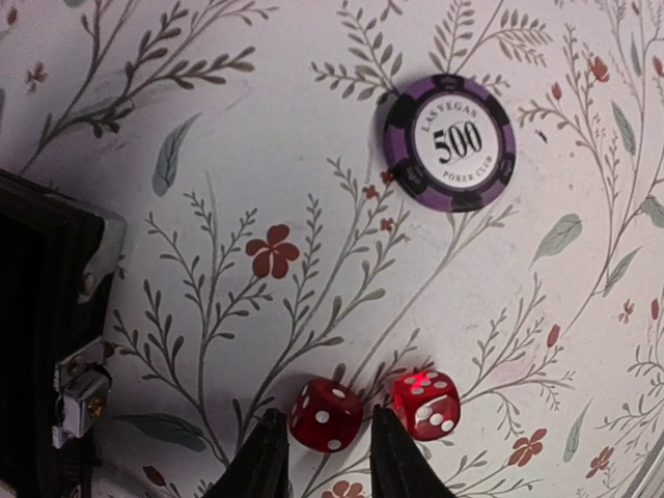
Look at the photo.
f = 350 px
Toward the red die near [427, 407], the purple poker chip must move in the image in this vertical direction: down.
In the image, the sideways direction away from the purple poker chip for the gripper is left.
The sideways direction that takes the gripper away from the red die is left.
